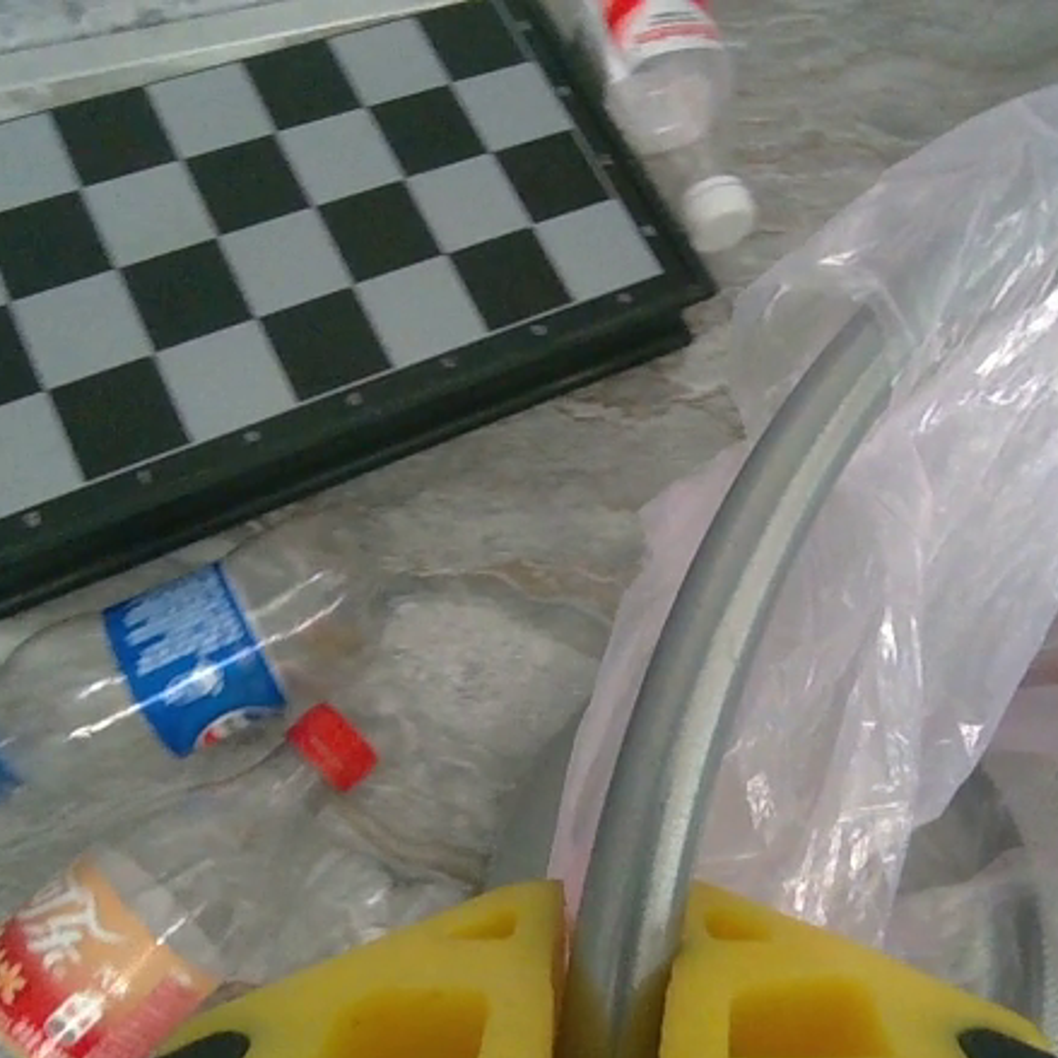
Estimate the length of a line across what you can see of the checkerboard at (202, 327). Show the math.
Real size ~ 18.2 cm
Edge pixels: (110, 94), (273, 503)
Apparent size = sqrt((273 - 110)**2 + (503 - 94)**2) = 440 px
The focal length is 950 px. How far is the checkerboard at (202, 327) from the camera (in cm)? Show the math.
Distance = focal length * real size / apparent size = 950 * 18.2 / 440 = 39.3 cm
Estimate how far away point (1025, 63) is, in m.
0.53
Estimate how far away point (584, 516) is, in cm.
40.2
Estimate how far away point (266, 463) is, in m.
0.34
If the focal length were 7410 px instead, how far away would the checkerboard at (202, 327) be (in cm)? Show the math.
Distance = focal length * real size / apparent size = 7410 * 18.2 / 440 = 306.5 cm
